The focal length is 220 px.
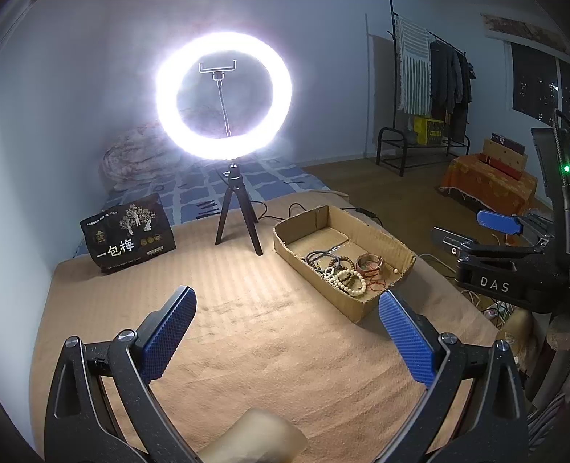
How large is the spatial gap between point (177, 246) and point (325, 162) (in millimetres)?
1727

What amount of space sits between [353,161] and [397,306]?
84.35 inches

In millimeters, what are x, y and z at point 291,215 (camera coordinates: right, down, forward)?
(18, -45, 621)

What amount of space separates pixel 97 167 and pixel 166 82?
0.905 meters

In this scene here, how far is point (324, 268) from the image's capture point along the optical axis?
0.437 metres

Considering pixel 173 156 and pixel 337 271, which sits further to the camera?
pixel 173 156

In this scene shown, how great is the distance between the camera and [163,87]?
0.991 feet

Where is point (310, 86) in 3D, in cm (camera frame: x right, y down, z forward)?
(20.7, -118.7, 154.6)

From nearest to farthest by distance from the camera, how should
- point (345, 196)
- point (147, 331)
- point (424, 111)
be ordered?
1. point (147, 331)
2. point (345, 196)
3. point (424, 111)

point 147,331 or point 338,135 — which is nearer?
point 147,331

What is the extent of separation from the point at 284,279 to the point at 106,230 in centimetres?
43.9

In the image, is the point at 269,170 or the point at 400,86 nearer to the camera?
the point at 269,170

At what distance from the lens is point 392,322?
0.312ft

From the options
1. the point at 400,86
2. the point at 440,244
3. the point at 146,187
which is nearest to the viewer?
the point at 440,244

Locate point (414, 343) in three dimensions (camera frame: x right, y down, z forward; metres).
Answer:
(0.054, 0.047, 0.073)

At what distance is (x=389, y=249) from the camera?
0.421 metres

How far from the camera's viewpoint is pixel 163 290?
410 millimetres

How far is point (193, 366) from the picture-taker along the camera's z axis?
0.278 metres

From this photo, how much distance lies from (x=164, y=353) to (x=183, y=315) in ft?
0.075

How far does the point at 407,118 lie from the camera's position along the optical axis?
6.095 feet

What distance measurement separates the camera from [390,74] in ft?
5.476

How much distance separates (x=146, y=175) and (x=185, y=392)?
1.082 m

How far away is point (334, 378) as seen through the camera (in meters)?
0.261
